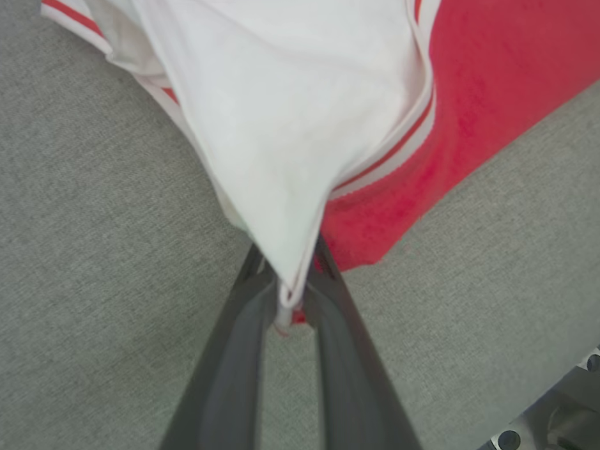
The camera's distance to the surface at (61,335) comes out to 126 mm.
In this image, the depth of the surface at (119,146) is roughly 126 mm.
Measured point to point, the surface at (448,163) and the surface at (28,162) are 188 mm apart.
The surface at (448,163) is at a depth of 148 mm.
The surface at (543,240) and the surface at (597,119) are 69 mm apart.
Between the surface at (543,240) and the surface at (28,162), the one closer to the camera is the surface at (28,162).
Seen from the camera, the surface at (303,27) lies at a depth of 126 mm.
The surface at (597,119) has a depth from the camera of 161 mm.
